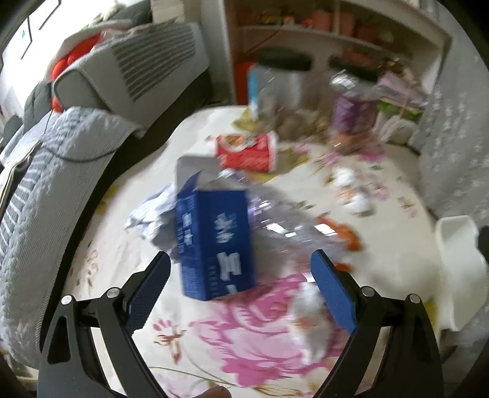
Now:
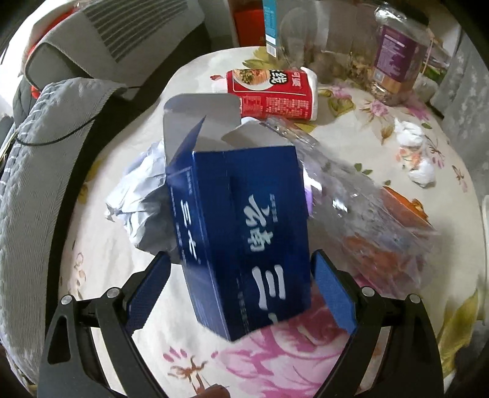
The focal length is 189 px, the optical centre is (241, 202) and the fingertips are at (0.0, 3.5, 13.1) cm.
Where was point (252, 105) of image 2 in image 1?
[231, 161]
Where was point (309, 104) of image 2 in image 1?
[268, 160]
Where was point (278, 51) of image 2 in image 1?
[257, 116]
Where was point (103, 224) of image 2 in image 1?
[119, 232]
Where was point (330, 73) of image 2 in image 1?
[297, 132]
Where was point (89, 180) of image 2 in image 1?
[107, 198]
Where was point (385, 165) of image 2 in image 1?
[327, 201]
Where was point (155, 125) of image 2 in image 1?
[163, 167]
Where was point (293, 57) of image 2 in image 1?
[267, 121]
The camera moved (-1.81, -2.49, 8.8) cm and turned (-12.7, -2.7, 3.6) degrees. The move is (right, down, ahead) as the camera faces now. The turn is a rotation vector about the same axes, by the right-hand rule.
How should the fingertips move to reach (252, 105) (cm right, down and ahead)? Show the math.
Same point in image 1: (231, 161)
Lens distortion: small
With the camera's turn undone = (231, 161) rotated by (12.7, 2.7, -3.6) degrees = (235, 115)
Parallax in x = 235 - 252 = -17 px
Pixels from centre = 235 - 241 = -6 px
Depth = (focal length * move right - pixels from centre * move ahead) / parallax = (189 * (-1.81) - (-6) * 8.8) / (-17) = (-342.09 - (-52.8)) / (-17) = -289.29 / (-17) = 17.0 cm
Right of the camera ~ 1.1 cm
Down from the camera ~ -9.7 cm
Offset = (right, down, depth) - fingertips = (1.1, -9.7, 17.0) - (0.0, 3.5, 13.1) = (1.1, -13.2, 3.9) cm
Between the fingers? no
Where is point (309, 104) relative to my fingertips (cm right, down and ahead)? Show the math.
Same point in image 1: (268, 160)
Lens distortion: too large to triangulate
Estimated depth ~ 15.4 cm
Right of the camera ~ 6.5 cm
Down from the camera ~ -9.4 cm
Offset = (right, down, depth) - fingertips = (6.5, -9.4, 15.4) - (0.0, 3.5, 13.1) = (6.5, -12.9, 2.3) cm
Between the fingers? no
